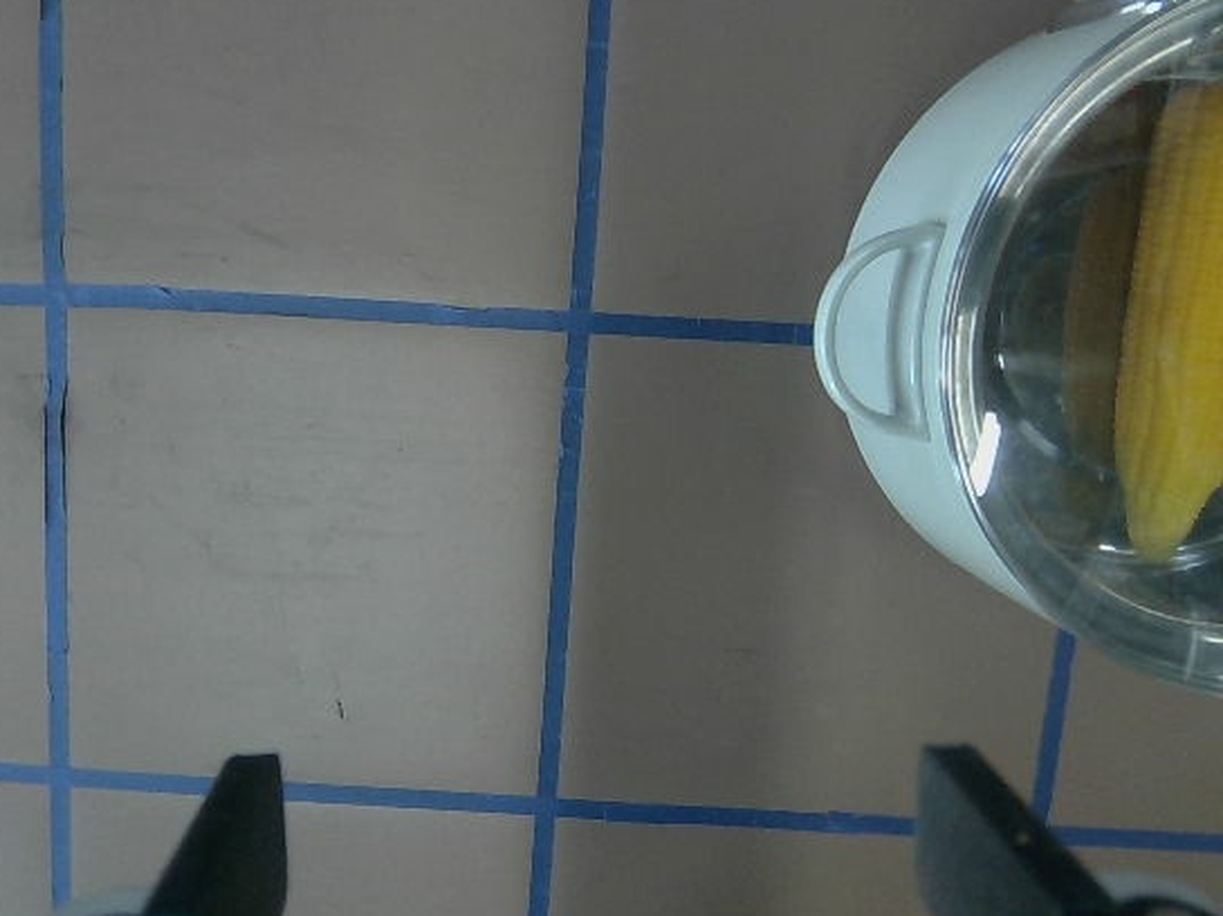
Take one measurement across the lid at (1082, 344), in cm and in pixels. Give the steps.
Real span ≈ 18.6 cm
Edges: (1082, 68), (1082, 636)
Apparent span = 636 - 68 = 568 px
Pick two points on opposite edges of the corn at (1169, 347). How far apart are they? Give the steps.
Real span ≈ 17.4 cm
Edges: (1169, 97), (1169, 555)
Apparent span = 555 - 97 = 458 px
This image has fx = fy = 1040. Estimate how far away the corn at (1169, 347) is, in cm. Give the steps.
Distance from the camera = focal length * real span / apparent span = 1040 * 17.4 / 458 = 39.5 cm
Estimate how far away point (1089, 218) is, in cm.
42.0
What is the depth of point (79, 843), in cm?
51.4
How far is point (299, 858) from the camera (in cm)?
51.3
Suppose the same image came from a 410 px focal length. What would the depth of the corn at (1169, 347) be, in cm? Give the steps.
Distance from the camera = focal length * real span / apparent span = 410 * 17.4 / 458 = 15.6 cm
